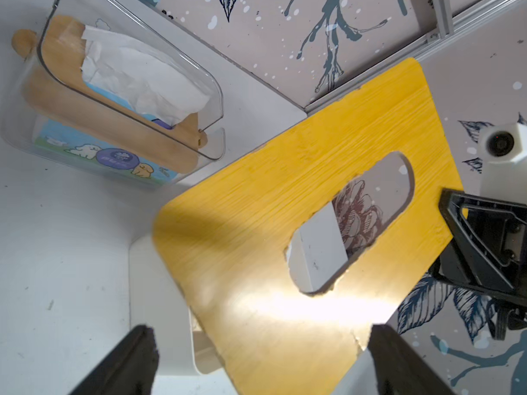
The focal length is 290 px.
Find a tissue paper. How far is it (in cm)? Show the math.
Position in the image: (132, 70)
Edges: (127, 101), (154, 49)
Size in pixels = √((154 - 127)² + (101 - 49)²) = 59 px
True size ≈ 5.6 cm
Depth = focal length · true size / size in pixels = 290 · 5.6 / 59 = 27.5 cm
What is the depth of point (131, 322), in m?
0.286
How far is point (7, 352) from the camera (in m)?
0.214
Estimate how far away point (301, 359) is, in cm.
14.6
